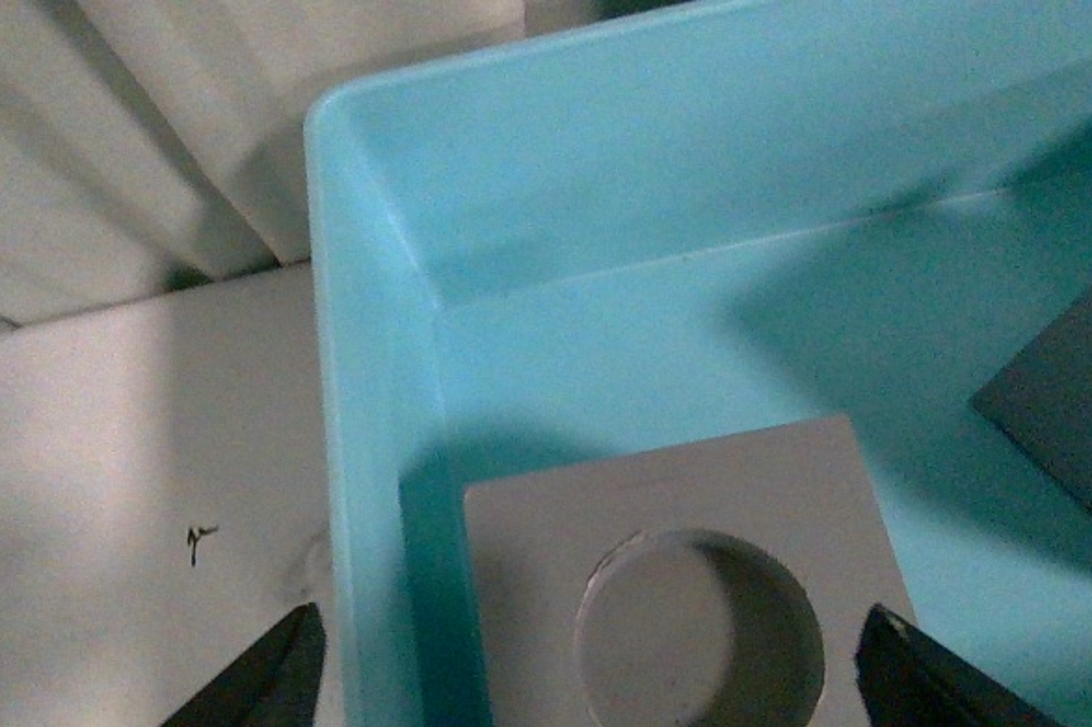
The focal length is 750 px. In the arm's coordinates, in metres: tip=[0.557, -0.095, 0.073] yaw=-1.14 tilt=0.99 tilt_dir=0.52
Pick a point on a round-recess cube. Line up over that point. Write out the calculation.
Round-recess cube: at (696, 657)
Spot straight below the gripper: (582, 686)
Offset right in the picture ≈ 0.025 m
Offset up in the picture ≈ 0.007 m
Picture right, in the arm's axes = (cos(yaw), sin(yaw)) = (cos(-1.14), sin(-1.14)) = (0.418, -0.909)
Picture up, in the arm's axes = (-sin(yaw), cos(yaw)) = (0.909, 0.418)
Move = offset right × picture right + offset up × picture up = 0.025 × (0.418, -0.909) + 0.007 × (0.909, 0.418) = (0.017, -0.020) m
New position = tip + move = (0.557, -0.095) + (0.017, -0.020) = (0.574, -0.115) m
Distance to move = √(0.017² + (-0.020)²) = 0.026 m
Lined up to begin with (within 0.02 m)? 0.026 ≥ 0.02, so no
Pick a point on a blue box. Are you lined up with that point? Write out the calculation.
Blue box: at (369, 426)
Spot straight below the gripper: (582, 686)
Offset right in the picture ≈ -0.050 m
Offset up in the picture ≈ 0.061 m
Picture right, in the arm's axes = (cos(yaw), sin(yaw)) = (cos(-1.14), sin(-1.14)) = (0.418, -0.909)
Picture up, in the arm's axes = (-sin(yaw), cos(yaw)) = (0.909, 0.418)
Move = offset right × picture right + offset up × picture up = -0.050 × (0.418, -0.909) + 0.061 × (0.909, 0.418) = (0.035, 0.071) m
New position = tip + move = (0.557, -0.095) + (0.035, 0.071) = (0.592, -0.024) m
Distance to move = √(0.035² + 0.071²) = 0.079 m
Lined up (within 0.02 m)? 0.079 ≥ 0.02, so no
